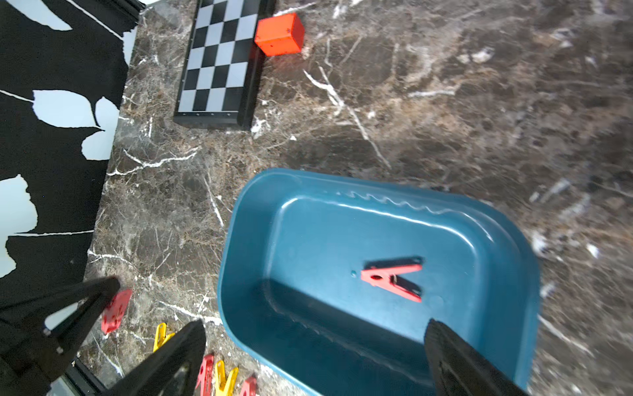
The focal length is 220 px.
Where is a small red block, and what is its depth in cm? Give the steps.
Location: (280, 32)
Opposite edges: (254, 38), (304, 31)
Size in pixels = √((304 − 254)² + (38 − 31)²) = 50 px
Actual size ≈ 6.6 cm
Depth = focal length × actual size ÷ size in pixels = 220 × 6.6 ÷ 50 = 29.0 cm
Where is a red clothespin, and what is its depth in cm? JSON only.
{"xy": [115, 310], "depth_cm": 23.4}
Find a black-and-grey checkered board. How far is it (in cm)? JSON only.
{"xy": [225, 26], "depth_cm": 32.5}
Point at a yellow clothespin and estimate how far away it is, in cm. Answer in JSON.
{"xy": [218, 370], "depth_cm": 29.1}
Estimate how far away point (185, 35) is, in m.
0.41
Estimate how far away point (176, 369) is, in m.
0.08
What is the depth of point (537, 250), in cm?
18.1
